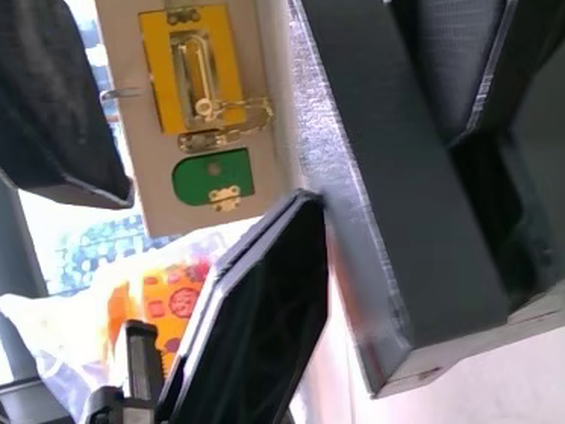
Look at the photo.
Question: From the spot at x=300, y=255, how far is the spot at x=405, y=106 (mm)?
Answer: 47 mm

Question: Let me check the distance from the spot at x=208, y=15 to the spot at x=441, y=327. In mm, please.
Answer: 413 mm

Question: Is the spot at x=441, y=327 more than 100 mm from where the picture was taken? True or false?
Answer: false

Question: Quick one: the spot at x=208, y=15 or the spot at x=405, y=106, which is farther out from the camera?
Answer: the spot at x=208, y=15

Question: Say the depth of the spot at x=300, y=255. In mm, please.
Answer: 129 mm

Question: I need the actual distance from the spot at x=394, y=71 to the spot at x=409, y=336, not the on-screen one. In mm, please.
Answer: 42 mm

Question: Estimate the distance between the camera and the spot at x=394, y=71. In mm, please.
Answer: 95 mm

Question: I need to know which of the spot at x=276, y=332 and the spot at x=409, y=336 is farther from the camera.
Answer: the spot at x=276, y=332

